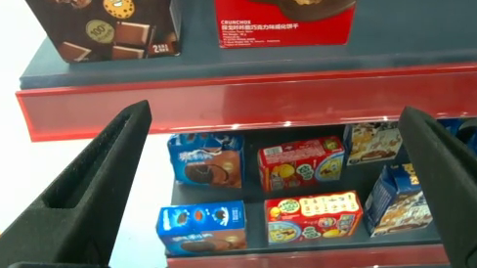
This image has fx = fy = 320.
<question>If I'm looking through this camera, how far away is the orange box at column 313, row 216 in centimetres? Number only.</question>
<answer>47.4</answer>
<question>The orange box at column 313, row 216: how long in centimetres? Number only.</question>
<answer>14.1</answer>
